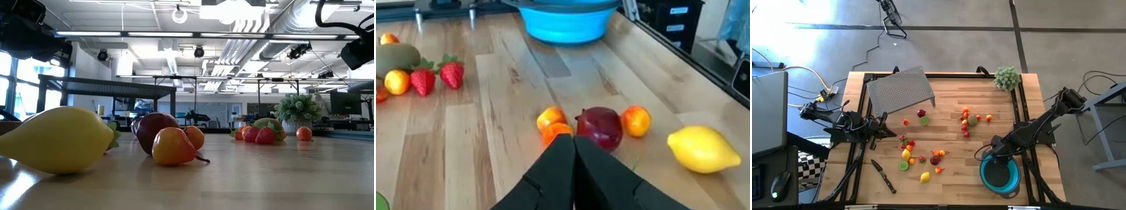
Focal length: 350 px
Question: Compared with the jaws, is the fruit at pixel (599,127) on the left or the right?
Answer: right

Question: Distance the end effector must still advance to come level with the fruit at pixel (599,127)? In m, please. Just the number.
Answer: 0.210

